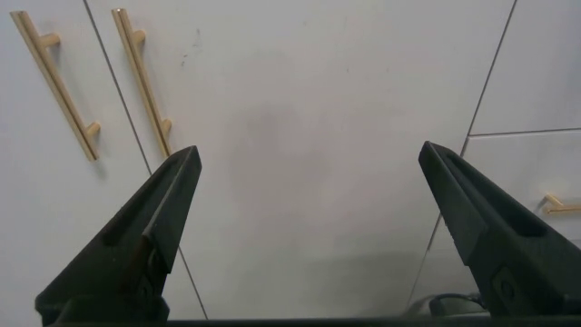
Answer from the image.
In the depth comparison of pixel (375, 308) and pixel (142, 45), the closer one is pixel (142, 45).
Of pixel (369, 74) and pixel (296, 300), the one with the larger depth is pixel (296, 300).
The nearer to the camera, of pixel (405, 307) and the cabinet fronts at pixel (300, 91), is the cabinet fronts at pixel (300, 91).
Seen from the camera, pixel (412, 34) lies at a depth of 26.9 cm.
